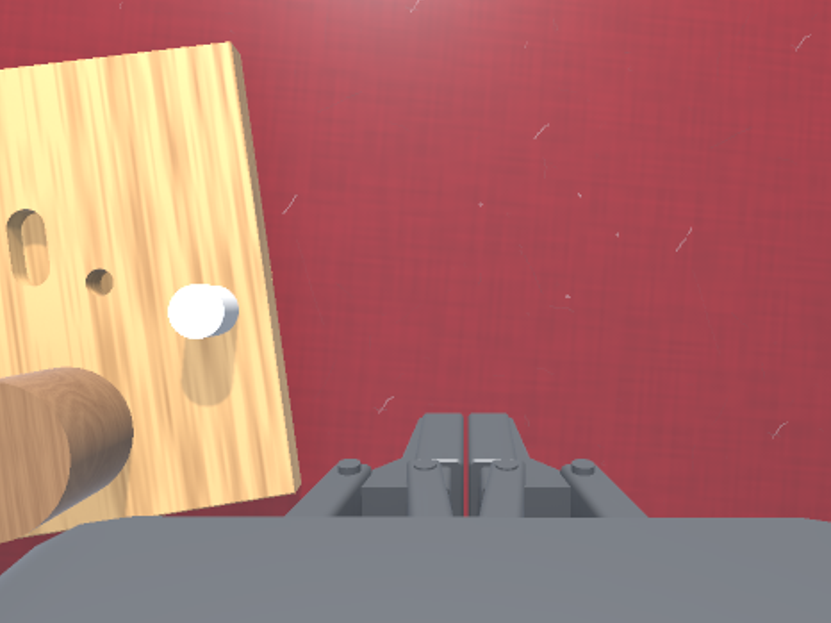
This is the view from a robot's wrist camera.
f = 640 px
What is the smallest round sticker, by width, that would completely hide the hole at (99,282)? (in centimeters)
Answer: 1
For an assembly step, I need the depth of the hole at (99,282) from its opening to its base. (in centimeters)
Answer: 1
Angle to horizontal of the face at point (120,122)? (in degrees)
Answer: 0
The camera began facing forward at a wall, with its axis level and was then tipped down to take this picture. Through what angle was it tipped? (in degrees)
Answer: 89
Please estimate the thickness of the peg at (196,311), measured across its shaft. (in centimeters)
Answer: 2
